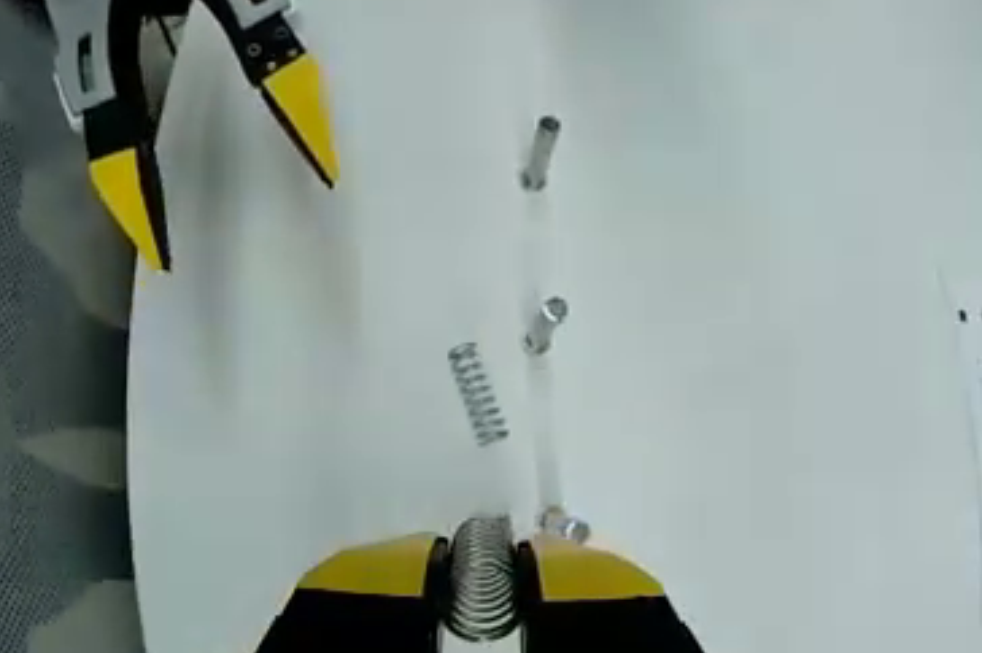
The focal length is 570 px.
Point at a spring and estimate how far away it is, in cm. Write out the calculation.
Pixel: (468, 373)
Edge pixels: (461, 347), (495, 441)
Apparent span = sqrt((495 - 461)**2 + (441 - 347)**2) = 100 px
Physical span ~ 5.2 cm
Distance = focal length * physical span / apparent span = 570 * 5.2 / 100 = 29.6 cm
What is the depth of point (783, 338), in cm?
31.4
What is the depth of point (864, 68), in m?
0.401
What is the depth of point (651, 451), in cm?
28.9
